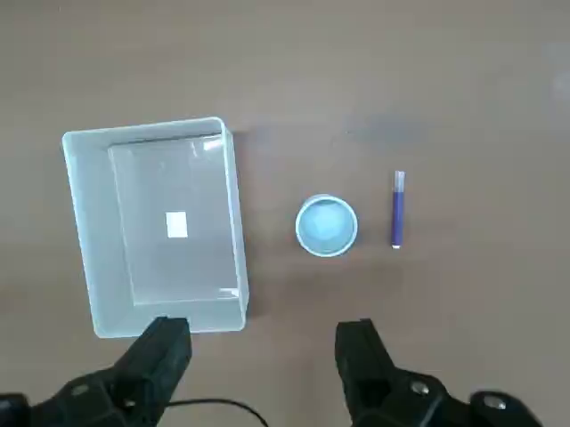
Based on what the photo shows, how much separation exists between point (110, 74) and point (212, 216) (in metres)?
0.296

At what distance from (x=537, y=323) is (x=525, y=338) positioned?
0.114 feet

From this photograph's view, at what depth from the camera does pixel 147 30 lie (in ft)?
1.865

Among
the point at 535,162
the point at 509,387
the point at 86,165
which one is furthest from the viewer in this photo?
the point at 509,387

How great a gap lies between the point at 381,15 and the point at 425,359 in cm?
60.2

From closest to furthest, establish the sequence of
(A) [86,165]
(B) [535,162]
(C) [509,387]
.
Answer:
(A) [86,165]
(B) [535,162]
(C) [509,387]

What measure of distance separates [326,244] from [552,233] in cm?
39.4

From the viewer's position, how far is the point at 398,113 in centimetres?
57.0

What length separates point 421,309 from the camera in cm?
61.6

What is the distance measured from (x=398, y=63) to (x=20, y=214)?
2.342ft

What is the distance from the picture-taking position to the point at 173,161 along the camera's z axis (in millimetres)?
595

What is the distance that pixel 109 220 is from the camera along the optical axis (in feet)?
1.897

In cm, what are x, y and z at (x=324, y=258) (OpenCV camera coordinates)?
(6.5, 7.3, 60.9)

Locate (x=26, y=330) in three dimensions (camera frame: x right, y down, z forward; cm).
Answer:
(-50.0, 21.7, 65.4)

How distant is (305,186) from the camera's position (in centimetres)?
59.3

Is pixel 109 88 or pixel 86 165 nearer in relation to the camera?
pixel 86 165

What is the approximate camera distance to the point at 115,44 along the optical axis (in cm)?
57.4

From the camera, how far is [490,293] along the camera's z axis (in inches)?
23.86

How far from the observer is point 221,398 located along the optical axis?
0.657 metres

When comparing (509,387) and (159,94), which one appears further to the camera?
(509,387)

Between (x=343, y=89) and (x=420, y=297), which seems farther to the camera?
(x=420, y=297)

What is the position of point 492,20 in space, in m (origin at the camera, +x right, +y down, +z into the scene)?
(0.326, -0.314, 0.545)

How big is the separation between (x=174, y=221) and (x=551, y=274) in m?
0.669
